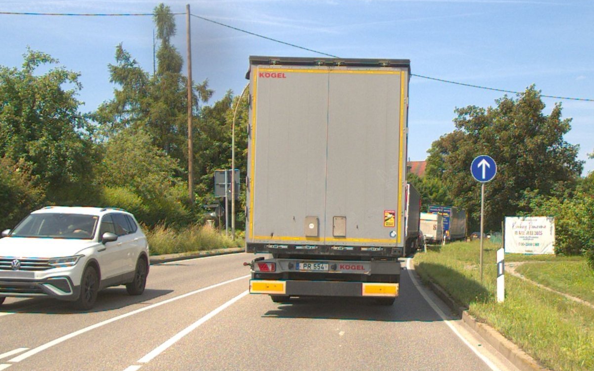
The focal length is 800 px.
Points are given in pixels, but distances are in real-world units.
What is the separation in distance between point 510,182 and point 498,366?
1380 inches

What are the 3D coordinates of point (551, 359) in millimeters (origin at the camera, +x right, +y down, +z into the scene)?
(2615, 1702, 8007)

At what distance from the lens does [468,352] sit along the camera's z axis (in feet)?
31.1

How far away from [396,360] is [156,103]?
1648 inches

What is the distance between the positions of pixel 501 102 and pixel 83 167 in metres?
26.9

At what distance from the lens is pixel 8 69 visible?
26.7 metres

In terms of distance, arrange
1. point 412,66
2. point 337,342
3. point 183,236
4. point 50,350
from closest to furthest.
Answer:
point 50,350 < point 337,342 < point 412,66 < point 183,236

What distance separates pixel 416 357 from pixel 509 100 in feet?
128

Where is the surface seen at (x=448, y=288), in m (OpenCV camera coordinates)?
(3.12, 2.03, 16.26)

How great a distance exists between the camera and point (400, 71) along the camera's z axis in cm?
1263

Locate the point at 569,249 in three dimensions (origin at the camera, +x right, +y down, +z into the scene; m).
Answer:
(13.10, 2.89, 37.53)

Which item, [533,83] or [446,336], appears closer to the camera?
[446,336]

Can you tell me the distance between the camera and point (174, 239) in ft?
113

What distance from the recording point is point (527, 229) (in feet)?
128

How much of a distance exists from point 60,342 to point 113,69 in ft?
137

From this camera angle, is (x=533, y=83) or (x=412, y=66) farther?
(x=533, y=83)

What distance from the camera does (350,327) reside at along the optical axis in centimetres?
1177

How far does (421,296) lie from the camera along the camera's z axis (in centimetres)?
1719

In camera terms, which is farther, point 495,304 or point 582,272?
point 582,272

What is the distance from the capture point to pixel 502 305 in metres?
12.9

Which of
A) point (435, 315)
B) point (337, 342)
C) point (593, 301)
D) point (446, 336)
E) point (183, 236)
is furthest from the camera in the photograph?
point (183, 236)

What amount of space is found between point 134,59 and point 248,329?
38938 millimetres

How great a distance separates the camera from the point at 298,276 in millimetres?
13421
